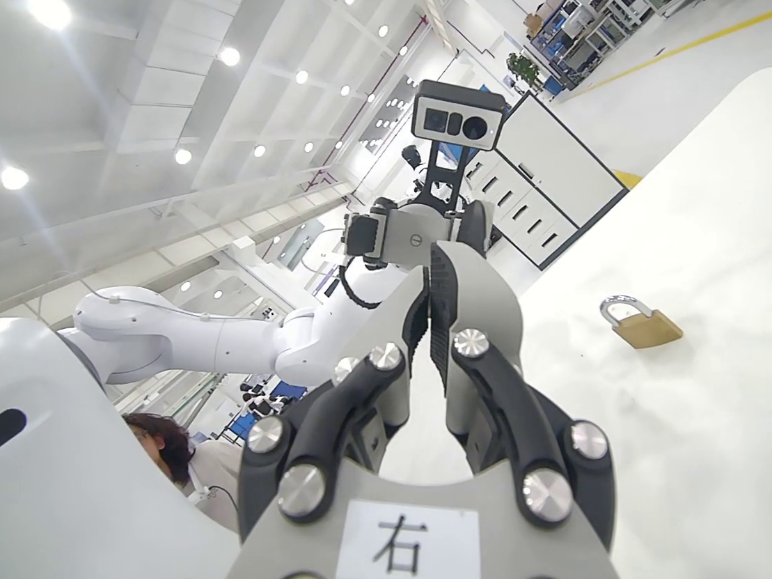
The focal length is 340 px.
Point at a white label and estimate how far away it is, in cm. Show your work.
Location: (392, 545)
Opposite edges: (342, 541), (479, 554)
Size in pixels = √((479 - 342)² + (554 - 541)²) = 138 px
Real size ≈ 2.1 cm
Distance = focal length · real size / size in pixels = 340 · 2.1 / 138 = 5.2 cm
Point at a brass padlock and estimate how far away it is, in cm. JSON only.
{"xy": [649, 328], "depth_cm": 27.8}
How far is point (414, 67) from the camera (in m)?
6.091
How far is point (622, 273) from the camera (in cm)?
39.2
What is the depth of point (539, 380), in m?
0.394
